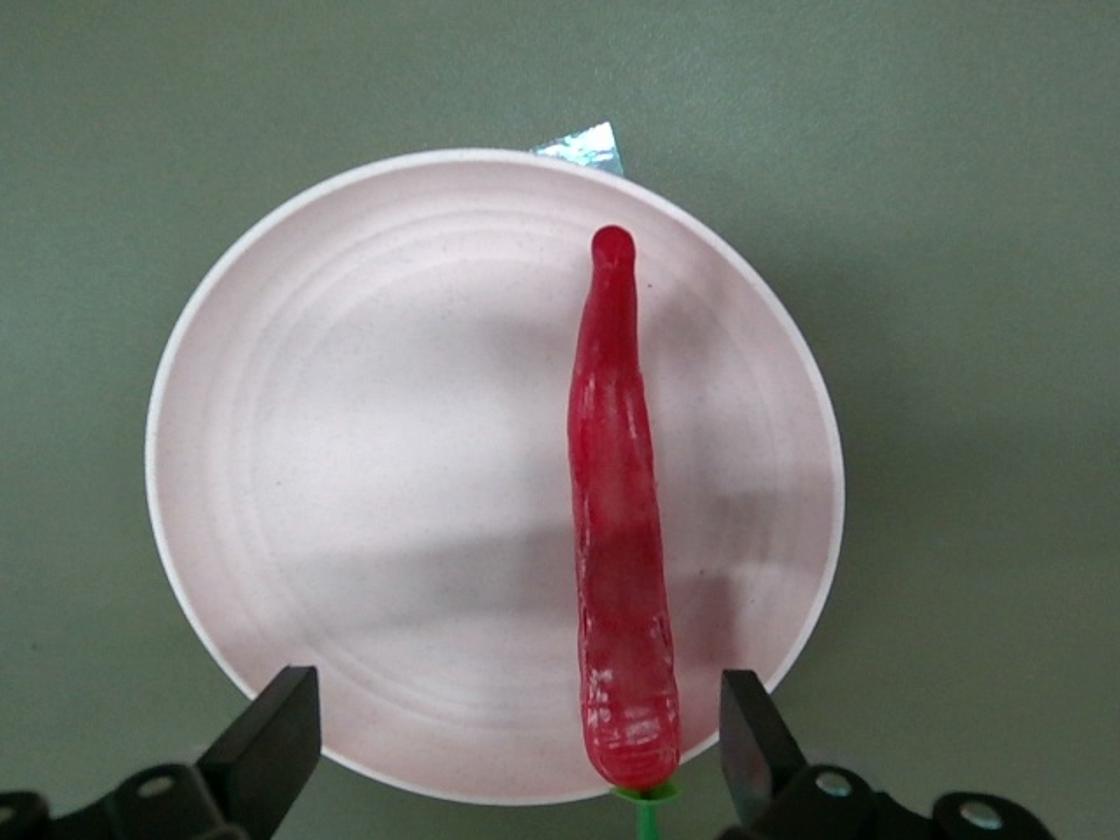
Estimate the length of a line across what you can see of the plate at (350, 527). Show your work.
Real size ≈ 19.4 cm
Edge pixels: (151, 397), (835, 560)
Size in the image = √((835 − 151)² + (560 − 397)²) = 703 px
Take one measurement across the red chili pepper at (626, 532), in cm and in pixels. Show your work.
Real size ≈ 2.3 cm
Edge pixels: (574, 536), (660, 531)
Size in the image = √((660 − 574)² + (536 − 531)²) = 86 px
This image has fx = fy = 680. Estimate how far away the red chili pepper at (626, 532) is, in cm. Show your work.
Depth = focal length × real size ÷ size in the image = 680 × 2.3 ÷ 86 = 18.2 cm
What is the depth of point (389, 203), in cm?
17.9
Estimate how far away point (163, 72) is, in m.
0.190
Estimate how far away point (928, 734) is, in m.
0.233
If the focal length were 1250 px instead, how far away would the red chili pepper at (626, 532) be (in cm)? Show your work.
Depth = focal length × real size ÷ size in the image = 1250 × 2.3 ÷ 86 = 33.4 cm
